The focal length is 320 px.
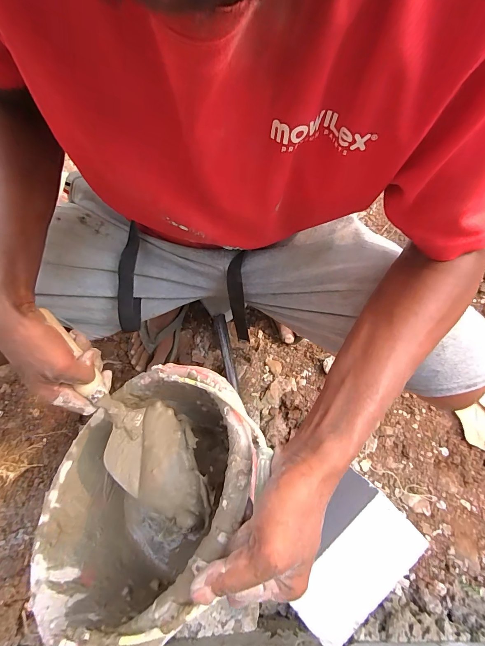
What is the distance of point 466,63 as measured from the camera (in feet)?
0.537

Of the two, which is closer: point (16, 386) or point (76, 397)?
point (76, 397)

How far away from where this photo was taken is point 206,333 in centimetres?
78.2

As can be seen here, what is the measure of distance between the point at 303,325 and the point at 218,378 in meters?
0.159

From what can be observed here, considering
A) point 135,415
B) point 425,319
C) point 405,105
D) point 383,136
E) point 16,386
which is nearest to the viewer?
point 405,105

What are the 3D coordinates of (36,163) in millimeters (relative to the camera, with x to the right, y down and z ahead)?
(-226, -174, 348)

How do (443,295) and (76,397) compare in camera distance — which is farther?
(76,397)

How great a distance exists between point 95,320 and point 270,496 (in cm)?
37.0

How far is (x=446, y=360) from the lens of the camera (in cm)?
32.9

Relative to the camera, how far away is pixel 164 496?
0.340m

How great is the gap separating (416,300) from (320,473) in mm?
171

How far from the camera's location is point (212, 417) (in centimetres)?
44.9

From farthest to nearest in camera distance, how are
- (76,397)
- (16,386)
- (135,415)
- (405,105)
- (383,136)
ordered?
(16,386)
(135,415)
(76,397)
(383,136)
(405,105)

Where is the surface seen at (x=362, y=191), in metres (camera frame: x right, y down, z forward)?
(0.103, -0.112, 0.272)

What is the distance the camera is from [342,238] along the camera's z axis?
16.32 inches

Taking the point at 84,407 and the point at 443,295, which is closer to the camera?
the point at 443,295

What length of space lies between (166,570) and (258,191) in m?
0.472

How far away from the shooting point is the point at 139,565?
1.333 ft

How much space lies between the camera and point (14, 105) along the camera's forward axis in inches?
12.82

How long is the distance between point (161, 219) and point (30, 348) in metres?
0.183

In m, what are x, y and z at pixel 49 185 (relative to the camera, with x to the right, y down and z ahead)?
(-0.220, -0.157, 0.363)

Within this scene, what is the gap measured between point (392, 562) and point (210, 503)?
0.293 m

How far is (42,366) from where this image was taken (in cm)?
31.0
